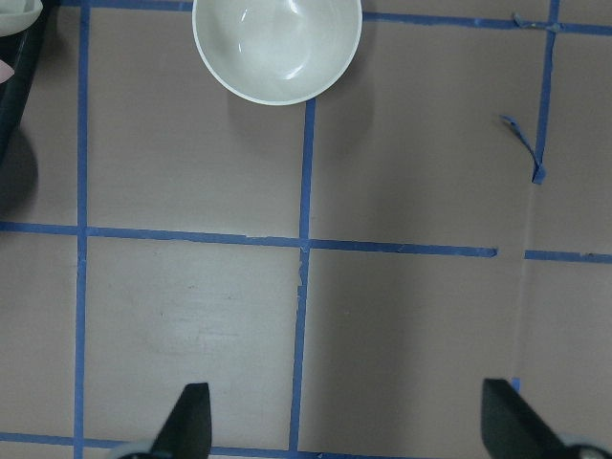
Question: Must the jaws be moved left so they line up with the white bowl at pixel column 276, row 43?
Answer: Yes.

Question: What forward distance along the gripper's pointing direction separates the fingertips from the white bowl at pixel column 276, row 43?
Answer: The white bowl at pixel column 276, row 43: 318 mm.

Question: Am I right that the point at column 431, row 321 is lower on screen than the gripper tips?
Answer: No.

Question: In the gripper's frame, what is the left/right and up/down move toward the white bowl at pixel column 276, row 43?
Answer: The gripper should go 47 mm left and 215 mm up.

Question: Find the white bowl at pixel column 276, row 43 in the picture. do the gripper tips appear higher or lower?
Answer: The gripper tips are lower in the picture.

